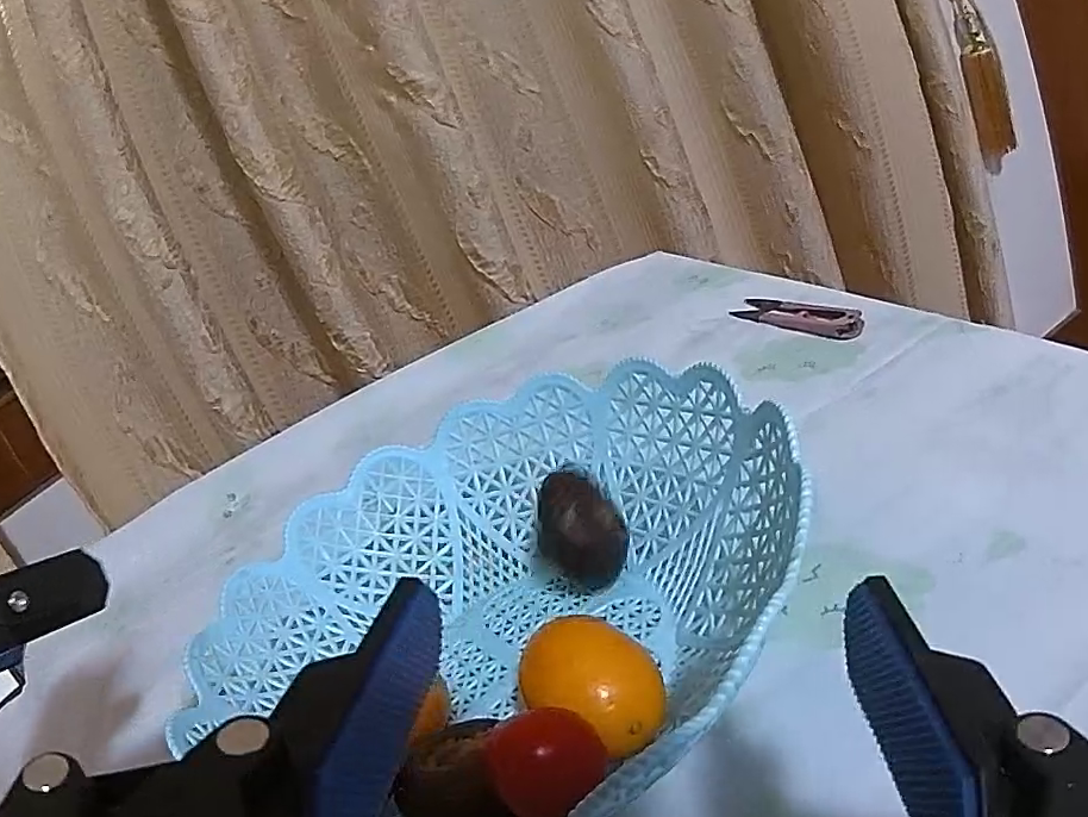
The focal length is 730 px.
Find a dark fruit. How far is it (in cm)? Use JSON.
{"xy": [581, 529], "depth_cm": 25.2}
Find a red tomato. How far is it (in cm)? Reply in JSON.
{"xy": [548, 755], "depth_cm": 15.0}
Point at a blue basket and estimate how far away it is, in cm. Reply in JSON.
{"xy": [706, 480], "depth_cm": 24.8}
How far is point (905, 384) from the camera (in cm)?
30.2
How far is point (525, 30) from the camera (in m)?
0.738
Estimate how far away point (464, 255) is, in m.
0.697
